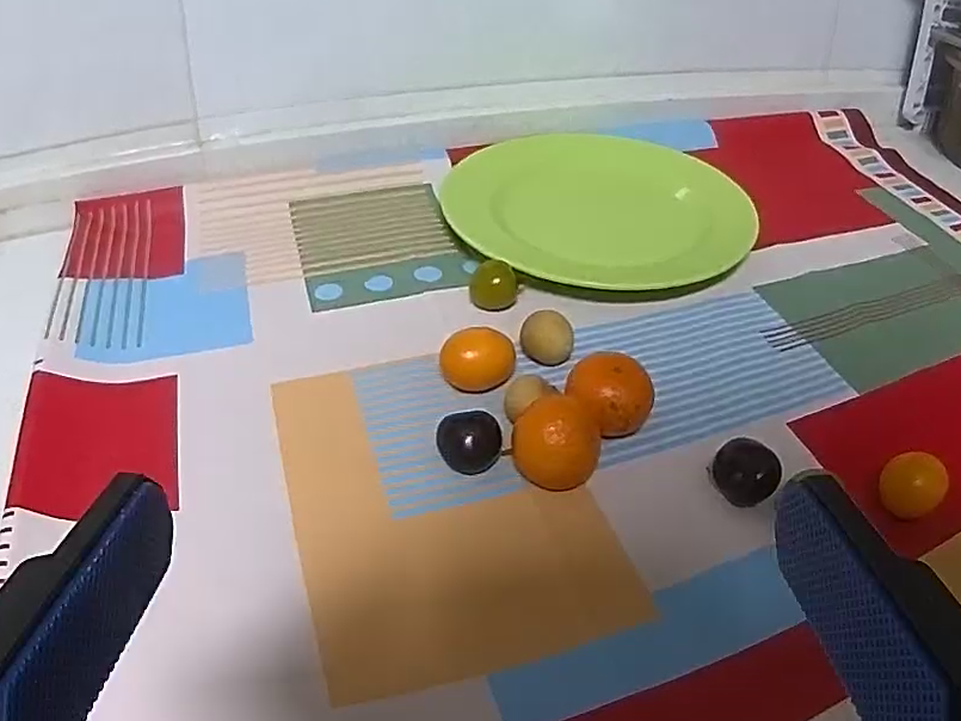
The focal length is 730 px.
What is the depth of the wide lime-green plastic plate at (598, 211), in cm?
50.0
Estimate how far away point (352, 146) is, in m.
0.549
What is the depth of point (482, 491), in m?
0.310
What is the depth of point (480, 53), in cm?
55.9
